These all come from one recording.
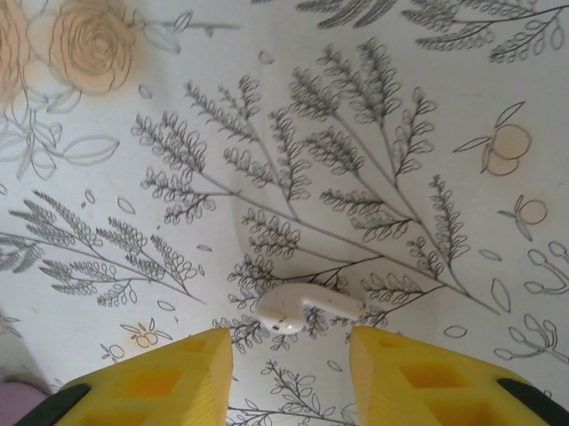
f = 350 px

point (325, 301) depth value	10.8 cm.
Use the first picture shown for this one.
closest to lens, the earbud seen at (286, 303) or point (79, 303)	The earbud seen at (286, 303).
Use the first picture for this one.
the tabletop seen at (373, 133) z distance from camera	9.5 cm.
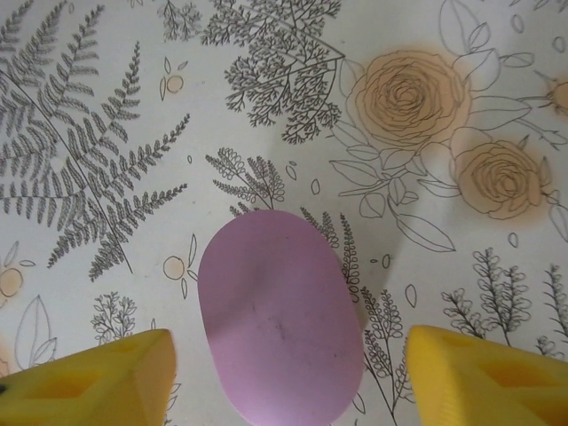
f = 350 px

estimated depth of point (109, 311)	12.4 cm.
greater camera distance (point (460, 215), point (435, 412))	Point (460, 215).
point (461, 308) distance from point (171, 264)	9.8 cm.
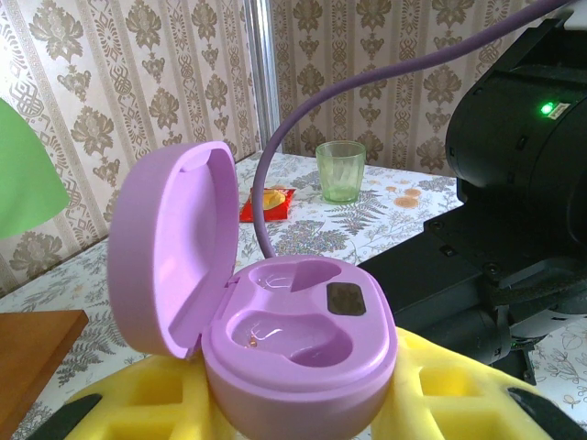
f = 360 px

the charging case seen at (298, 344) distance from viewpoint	7.1 cm.
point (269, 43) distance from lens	79.8 cm.
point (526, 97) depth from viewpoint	14.1 cm.
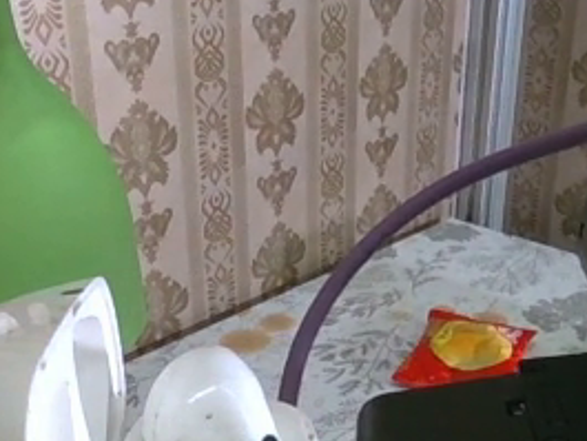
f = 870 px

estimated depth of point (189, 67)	66.7 cm.
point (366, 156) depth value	84.9 cm.
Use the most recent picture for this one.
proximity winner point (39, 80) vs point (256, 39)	Point (39, 80).
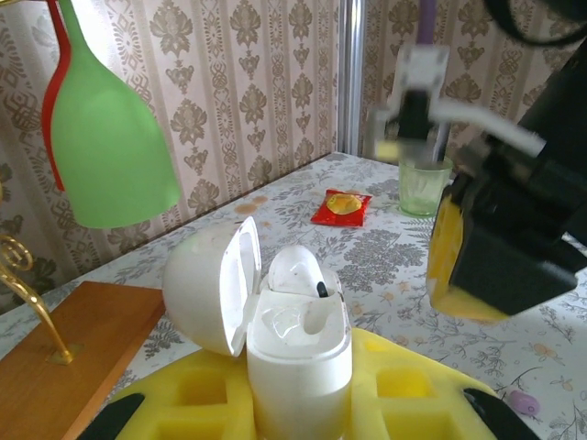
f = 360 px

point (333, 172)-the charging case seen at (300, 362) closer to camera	The charging case seen at (300, 362).
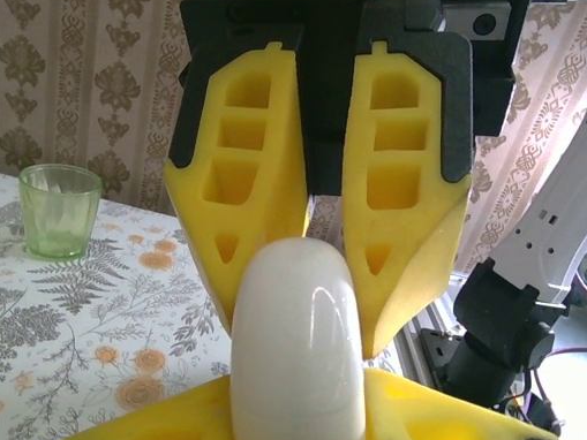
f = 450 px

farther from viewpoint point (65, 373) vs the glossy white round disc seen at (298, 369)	Point (65, 373).
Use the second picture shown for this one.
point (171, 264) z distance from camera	12.4 cm.
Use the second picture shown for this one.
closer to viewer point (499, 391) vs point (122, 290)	Point (499, 391).
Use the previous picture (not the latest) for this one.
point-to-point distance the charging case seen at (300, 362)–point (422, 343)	36.1 cm.
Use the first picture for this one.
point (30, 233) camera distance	12.2 cm.
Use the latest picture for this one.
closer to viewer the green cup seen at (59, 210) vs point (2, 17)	The green cup seen at (59, 210).
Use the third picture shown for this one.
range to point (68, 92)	49.8 cm.
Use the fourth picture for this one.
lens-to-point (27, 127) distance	30.2 cm.
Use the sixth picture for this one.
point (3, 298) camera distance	43.3 cm.
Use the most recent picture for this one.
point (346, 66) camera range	12.6 cm.
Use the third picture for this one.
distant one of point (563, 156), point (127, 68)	Point (127, 68).
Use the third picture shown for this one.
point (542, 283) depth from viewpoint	14.5 cm.
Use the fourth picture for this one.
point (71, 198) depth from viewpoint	30.8 cm.
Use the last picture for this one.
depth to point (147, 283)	51.5 cm.
